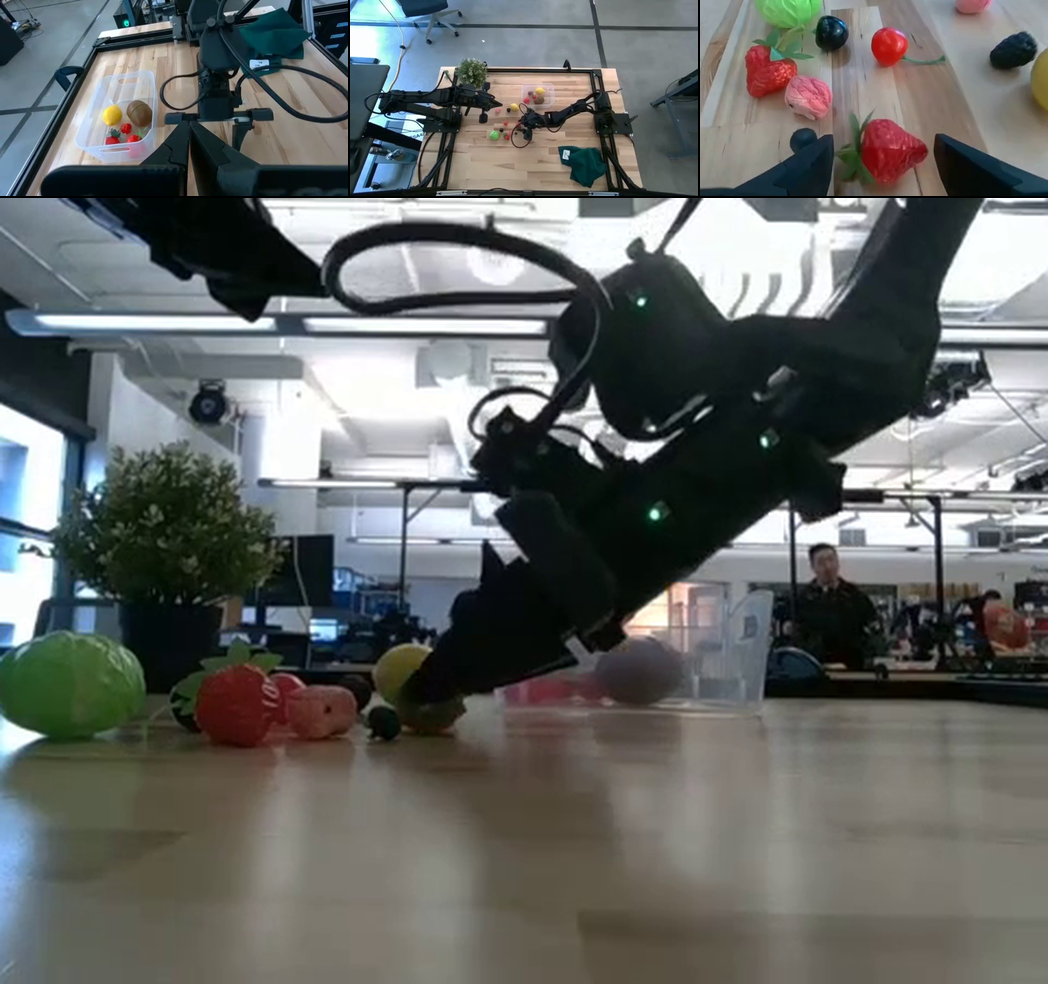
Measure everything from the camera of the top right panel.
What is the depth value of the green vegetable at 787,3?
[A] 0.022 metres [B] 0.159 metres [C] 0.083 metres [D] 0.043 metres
[B] 0.159 metres
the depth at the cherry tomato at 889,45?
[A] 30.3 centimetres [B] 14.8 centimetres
[B] 14.8 centimetres
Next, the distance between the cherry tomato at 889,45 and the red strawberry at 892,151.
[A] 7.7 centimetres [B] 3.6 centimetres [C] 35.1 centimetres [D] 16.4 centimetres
[A] 7.7 centimetres
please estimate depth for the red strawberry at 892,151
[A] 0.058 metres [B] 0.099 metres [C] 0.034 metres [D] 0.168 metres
[B] 0.099 metres
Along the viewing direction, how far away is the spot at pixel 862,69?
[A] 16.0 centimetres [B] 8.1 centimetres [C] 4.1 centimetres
[A] 16.0 centimetres
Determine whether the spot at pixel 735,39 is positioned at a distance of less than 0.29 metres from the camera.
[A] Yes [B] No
[A] Yes
